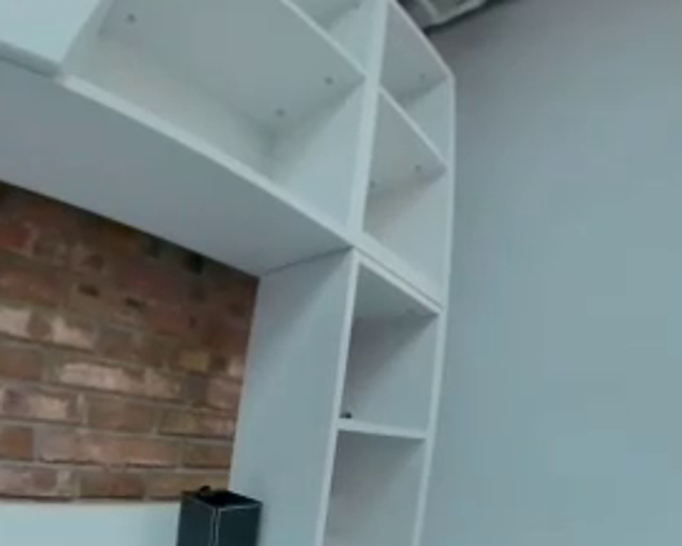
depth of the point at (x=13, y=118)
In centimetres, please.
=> 32.0 centimetres
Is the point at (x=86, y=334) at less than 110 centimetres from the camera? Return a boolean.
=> true
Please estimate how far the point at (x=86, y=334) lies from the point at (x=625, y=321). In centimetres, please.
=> 107.8 centimetres
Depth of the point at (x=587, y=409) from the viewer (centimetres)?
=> 74.6 centimetres
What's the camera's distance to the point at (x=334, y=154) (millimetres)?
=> 641 millimetres
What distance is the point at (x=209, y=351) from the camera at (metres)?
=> 0.667 metres
